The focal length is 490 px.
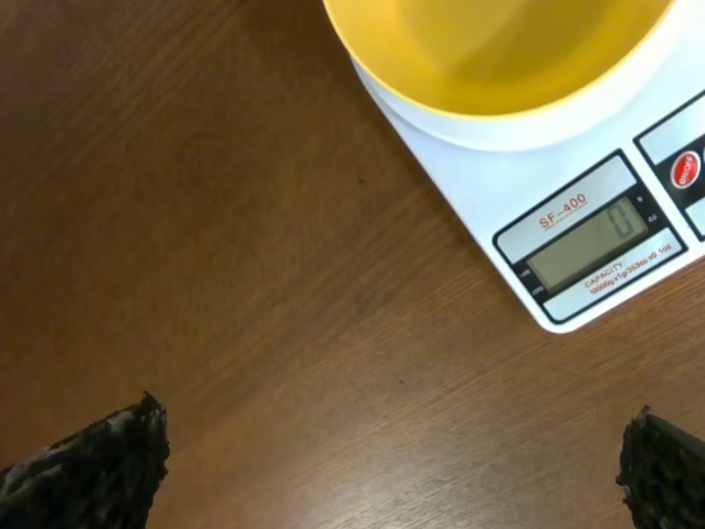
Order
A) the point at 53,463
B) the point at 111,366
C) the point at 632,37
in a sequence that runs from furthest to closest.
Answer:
the point at 111,366, the point at 632,37, the point at 53,463

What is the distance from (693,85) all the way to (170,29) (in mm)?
267

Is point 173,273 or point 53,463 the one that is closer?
point 53,463

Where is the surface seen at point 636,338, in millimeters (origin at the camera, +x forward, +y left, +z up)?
(232, -142, -37)

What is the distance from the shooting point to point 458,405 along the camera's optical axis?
273 mm

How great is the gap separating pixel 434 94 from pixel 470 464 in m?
0.21

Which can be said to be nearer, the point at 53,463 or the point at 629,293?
the point at 53,463

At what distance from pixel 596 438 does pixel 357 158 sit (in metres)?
0.20

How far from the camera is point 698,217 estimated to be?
197 mm

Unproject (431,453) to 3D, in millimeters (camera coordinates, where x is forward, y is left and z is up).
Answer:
(285, -47, -111)

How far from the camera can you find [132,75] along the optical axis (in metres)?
0.30

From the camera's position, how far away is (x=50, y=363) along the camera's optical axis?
1.236ft

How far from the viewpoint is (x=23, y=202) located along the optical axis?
0.35 metres

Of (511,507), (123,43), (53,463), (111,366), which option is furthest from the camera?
(111,366)

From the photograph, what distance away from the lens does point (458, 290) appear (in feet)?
0.85

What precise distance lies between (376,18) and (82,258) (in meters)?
0.26

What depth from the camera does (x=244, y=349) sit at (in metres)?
0.32

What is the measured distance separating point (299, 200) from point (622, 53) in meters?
0.18

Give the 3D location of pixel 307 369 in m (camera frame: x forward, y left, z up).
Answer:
(0.302, 0.027, -0.063)

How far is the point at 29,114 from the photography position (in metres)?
0.34

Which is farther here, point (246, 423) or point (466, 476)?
point (246, 423)

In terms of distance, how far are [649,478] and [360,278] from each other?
0.660ft

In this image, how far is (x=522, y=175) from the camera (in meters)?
0.21
